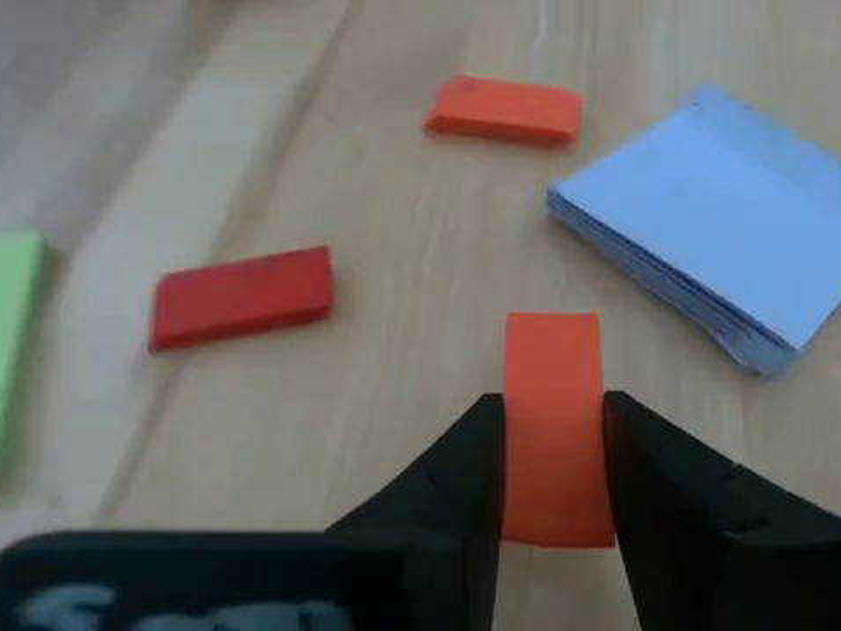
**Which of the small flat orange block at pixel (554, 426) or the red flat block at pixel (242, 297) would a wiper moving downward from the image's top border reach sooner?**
the red flat block

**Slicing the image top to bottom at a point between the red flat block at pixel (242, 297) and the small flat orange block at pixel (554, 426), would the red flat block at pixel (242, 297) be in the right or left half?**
left

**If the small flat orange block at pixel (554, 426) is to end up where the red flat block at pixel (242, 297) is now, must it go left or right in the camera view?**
left

